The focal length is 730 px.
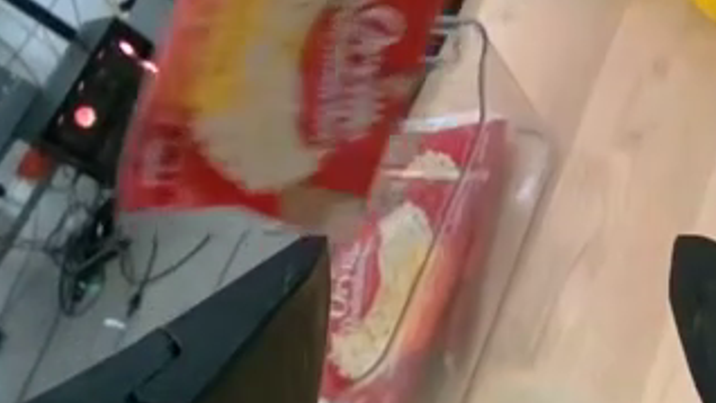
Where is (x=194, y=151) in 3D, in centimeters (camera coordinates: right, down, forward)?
(-6.0, -1.9, 27.8)

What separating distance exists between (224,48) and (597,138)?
0.268 meters

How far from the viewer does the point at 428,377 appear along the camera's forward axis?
1.439ft

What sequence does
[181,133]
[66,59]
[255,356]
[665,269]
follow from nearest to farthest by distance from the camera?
[255,356] < [181,133] < [665,269] < [66,59]

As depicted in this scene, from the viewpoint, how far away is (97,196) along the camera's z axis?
274.1 cm

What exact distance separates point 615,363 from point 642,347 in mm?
17

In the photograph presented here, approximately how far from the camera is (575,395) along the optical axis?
1.251ft

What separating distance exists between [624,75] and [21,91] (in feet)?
8.103

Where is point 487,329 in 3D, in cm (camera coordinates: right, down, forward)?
(7.8, 7.6, 43.7)

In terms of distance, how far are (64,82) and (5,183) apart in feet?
2.049

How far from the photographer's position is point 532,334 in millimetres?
416

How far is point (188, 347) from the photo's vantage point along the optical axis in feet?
0.243

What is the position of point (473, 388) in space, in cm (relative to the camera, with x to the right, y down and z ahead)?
(6.7, 10.7, 42.5)

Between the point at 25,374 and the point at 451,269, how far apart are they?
2.609m

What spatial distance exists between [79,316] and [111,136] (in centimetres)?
62.7

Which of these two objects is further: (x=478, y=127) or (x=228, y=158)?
(x=478, y=127)

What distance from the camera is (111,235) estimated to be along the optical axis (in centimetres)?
270.7

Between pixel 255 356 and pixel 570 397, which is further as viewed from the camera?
pixel 570 397

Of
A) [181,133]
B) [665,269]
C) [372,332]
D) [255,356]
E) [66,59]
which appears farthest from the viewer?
[66,59]

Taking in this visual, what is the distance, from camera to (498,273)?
448mm

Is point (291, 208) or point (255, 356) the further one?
point (291, 208)

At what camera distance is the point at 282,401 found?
87 millimetres

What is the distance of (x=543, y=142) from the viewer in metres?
0.473
